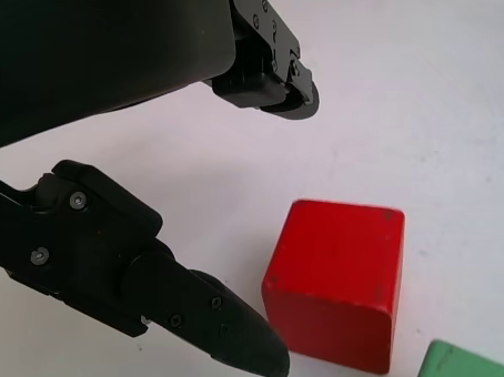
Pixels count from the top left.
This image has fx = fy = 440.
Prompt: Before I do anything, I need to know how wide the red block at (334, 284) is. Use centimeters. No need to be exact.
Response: Around 5 centimeters across.

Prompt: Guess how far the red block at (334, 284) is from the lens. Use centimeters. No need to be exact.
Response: I'd estimate 16 centimeters.

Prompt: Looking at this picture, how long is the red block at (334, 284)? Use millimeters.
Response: 70 millimeters, roughly.

